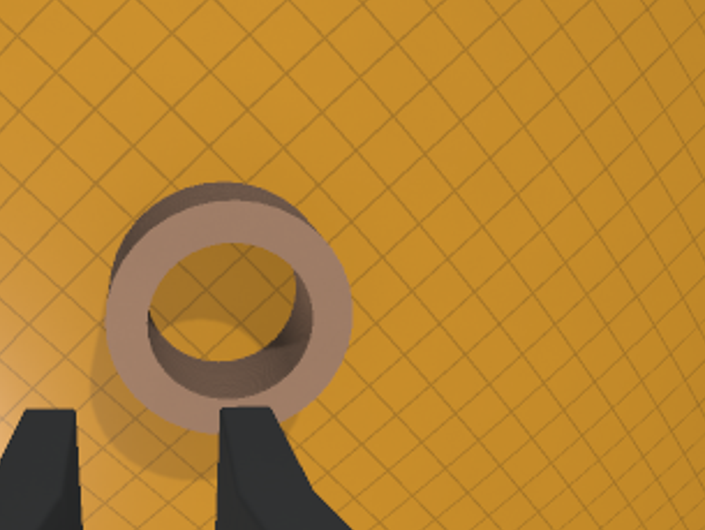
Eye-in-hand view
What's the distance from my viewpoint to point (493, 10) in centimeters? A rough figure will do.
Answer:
17 cm
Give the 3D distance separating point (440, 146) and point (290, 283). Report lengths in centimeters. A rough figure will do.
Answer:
4 cm
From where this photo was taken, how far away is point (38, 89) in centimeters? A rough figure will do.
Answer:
15 cm
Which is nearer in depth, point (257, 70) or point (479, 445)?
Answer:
Point (257, 70)
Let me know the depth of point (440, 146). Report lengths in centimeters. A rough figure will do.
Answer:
17 cm
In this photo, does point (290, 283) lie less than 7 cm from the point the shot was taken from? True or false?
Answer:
False
